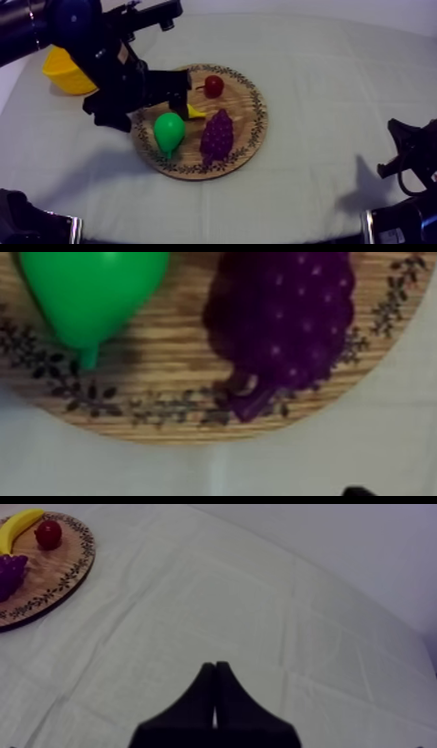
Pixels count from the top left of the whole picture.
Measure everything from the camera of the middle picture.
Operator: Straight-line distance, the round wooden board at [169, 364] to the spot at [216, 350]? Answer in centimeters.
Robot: The segment joining the round wooden board at [169, 364] and the spot at [216, 350] has a length of 2.9 centimetres.
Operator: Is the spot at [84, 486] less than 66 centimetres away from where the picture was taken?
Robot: yes
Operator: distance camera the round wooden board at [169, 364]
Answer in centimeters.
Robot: The camera sees the round wooden board at [169, 364] at a depth of 30.9 centimetres.
